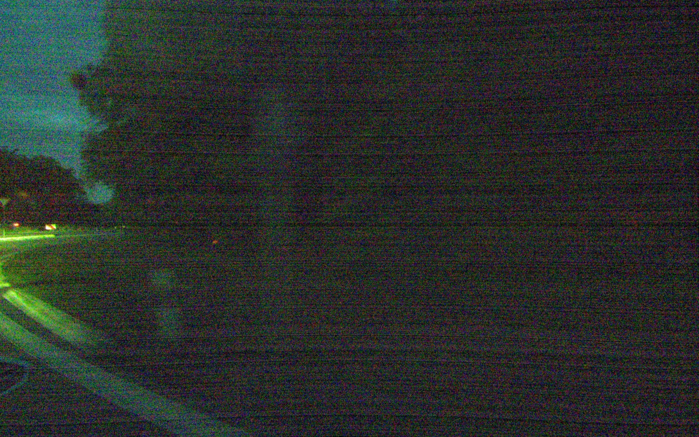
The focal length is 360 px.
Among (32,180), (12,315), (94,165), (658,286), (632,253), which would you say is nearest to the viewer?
(658,286)

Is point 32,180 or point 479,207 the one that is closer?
point 479,207

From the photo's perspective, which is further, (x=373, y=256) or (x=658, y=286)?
(x=373, y=256)

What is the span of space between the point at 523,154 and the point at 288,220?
15.7 feet

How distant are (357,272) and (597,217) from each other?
12.8ft

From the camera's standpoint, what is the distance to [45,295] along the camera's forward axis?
704 cm

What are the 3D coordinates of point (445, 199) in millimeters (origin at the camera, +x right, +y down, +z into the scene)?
(1770, -459, 6609)

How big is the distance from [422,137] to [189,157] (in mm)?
7828

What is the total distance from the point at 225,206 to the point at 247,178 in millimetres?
2941

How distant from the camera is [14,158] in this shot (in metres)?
54.9

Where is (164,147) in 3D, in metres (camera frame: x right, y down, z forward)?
(-6.31, -2.53, 12.15)

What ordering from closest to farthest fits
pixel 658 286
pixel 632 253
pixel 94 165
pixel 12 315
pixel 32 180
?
pixel 658 286 → pixel 632 253 → pixel 12 315 → pixel 94 165 → pixel 32 180

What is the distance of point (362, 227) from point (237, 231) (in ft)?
14.2

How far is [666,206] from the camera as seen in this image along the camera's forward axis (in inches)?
189

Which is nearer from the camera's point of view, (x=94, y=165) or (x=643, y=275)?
(x=643, y=275)

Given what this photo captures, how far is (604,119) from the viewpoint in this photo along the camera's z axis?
17.4 feet

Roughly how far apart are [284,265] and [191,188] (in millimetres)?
4245

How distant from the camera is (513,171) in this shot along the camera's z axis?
5.60 m

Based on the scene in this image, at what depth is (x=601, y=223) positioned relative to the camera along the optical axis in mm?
5271

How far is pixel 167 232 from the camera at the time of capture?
1274 cm

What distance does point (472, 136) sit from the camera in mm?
6057

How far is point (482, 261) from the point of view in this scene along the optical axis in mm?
6161

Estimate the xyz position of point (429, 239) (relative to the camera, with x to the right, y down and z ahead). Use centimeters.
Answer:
(145, 26, 651)
